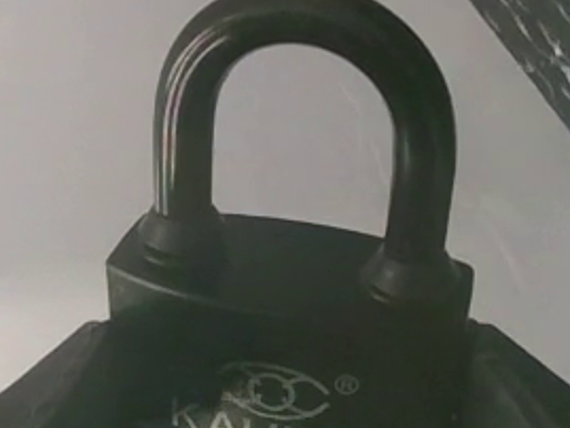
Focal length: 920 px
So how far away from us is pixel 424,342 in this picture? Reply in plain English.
Maybe 131 mm.
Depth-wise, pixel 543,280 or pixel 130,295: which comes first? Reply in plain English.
It's pixel 130,295.
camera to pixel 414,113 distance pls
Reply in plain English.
121 mm.
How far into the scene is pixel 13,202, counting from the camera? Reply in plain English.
755 mm, roughly.
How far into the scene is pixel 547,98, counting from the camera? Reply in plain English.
Roughly 706 mm.
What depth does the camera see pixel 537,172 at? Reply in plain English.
768 mm, roughly.
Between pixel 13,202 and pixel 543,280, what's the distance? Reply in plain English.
approx 439 mm
